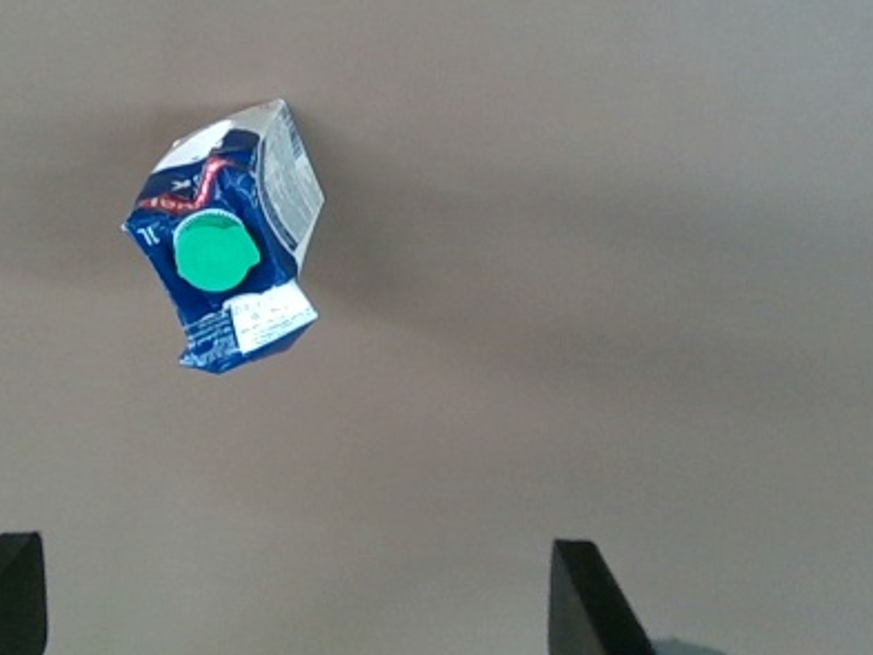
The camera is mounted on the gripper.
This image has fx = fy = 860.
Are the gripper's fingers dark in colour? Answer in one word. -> Yes
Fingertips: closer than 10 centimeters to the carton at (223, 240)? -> No.
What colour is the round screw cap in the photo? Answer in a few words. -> Green
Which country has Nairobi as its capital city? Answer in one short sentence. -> Nairobi is the capital of Kenya.
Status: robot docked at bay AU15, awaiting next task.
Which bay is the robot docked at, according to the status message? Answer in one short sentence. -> The robot is docked at bay AU15.
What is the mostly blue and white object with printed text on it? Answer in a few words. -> A drink carton
